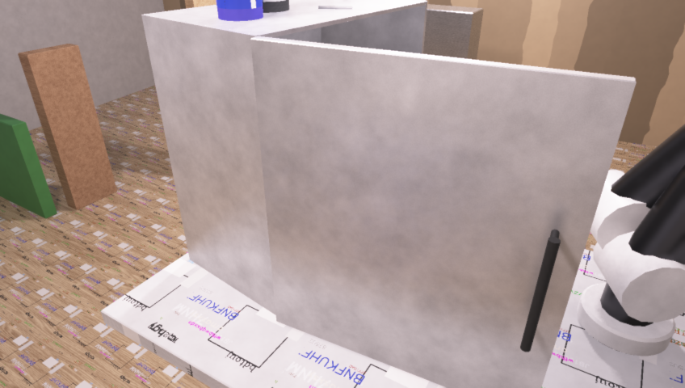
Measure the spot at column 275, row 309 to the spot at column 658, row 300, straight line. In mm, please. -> about 551 millimeters
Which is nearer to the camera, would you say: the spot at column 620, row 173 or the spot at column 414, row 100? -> the spot at column 414, row 100
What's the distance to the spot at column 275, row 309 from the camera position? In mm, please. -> about 750 millimeters
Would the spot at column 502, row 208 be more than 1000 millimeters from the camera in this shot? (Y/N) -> N
